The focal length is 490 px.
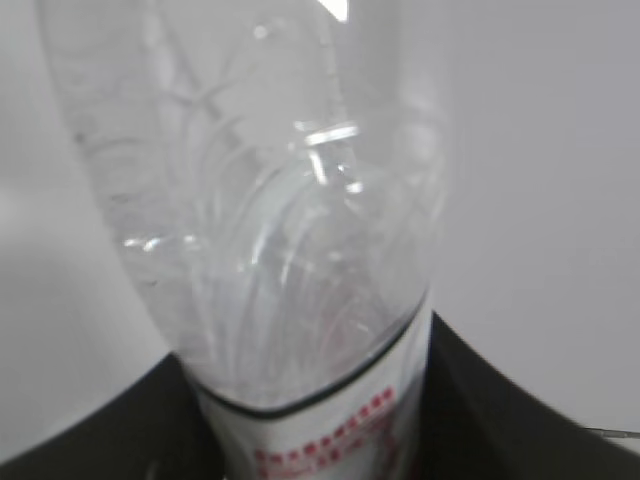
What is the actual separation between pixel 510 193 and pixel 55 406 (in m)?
0.307

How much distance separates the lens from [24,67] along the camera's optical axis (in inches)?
11.27

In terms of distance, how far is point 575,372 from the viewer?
0.322m

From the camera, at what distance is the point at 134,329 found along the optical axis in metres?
0.363

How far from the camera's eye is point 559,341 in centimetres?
31.8

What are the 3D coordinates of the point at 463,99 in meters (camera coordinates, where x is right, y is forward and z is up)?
(0.085, 0.299, 0.075)

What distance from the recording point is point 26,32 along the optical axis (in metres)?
0.287

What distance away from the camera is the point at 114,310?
1.146ft

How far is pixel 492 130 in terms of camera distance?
0.299 m

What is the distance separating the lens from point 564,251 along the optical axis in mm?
307

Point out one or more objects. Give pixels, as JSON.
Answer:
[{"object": "bottle", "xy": [269, 221]}]

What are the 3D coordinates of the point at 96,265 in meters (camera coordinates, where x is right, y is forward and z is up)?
(-0.153, 0.335, -0.029)

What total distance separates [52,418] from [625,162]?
1.243 ft

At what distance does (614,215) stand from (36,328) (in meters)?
0.354

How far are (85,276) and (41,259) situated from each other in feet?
0.118

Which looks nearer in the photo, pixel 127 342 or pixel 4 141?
pixel 4 141
